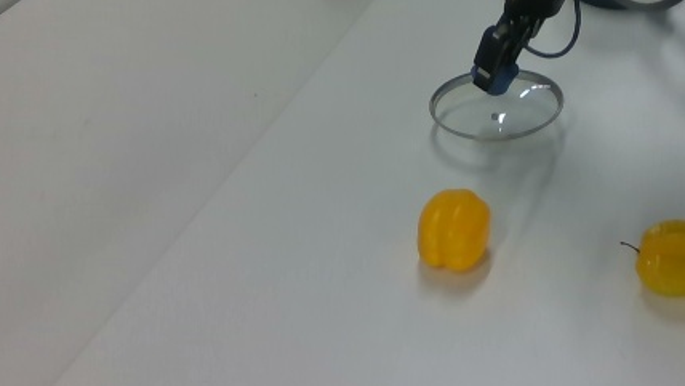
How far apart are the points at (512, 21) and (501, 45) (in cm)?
3.4
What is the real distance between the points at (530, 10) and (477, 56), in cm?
8.3
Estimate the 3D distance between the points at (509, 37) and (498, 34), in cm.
3.5
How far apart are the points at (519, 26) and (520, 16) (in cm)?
1.7
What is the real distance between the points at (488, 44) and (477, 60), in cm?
3.3
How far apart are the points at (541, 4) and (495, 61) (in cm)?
8.5
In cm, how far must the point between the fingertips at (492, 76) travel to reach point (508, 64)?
3.1
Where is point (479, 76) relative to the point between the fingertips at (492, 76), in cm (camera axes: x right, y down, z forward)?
-1.9, 0.3, -4.2
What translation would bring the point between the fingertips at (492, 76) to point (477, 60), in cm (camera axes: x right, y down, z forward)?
-2.3, -1.3, -7.7
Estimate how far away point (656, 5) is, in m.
0.946
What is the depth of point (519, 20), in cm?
110.4
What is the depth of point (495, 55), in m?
1.108
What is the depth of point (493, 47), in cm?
110.2
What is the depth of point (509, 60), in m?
1.218
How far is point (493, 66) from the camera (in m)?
1.125
